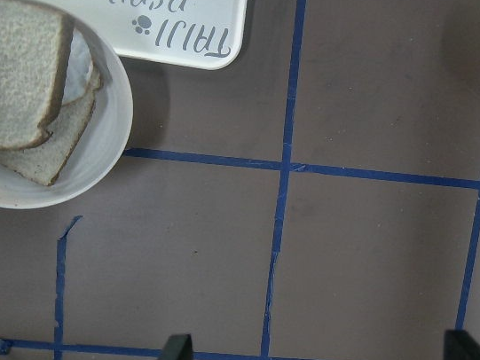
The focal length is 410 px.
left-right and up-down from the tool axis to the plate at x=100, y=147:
Left: 21 centimeters; up: 7 centimeters
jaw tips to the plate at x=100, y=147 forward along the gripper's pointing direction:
29 centimeters
